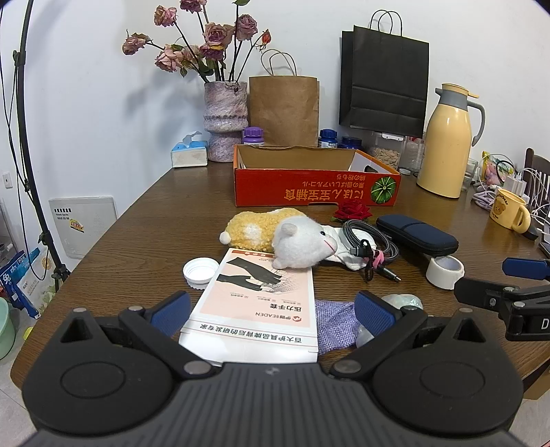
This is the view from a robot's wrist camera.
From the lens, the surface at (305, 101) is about 0.69 m away.
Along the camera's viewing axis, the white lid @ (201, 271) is 0.27 m out.
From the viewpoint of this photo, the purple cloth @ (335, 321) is 0.22 m away.
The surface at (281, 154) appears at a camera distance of 0.64 m.
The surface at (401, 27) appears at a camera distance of 0.59 m.
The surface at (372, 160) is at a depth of 0.58 m.
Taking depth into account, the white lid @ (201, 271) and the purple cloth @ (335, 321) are 0.15 m apart.
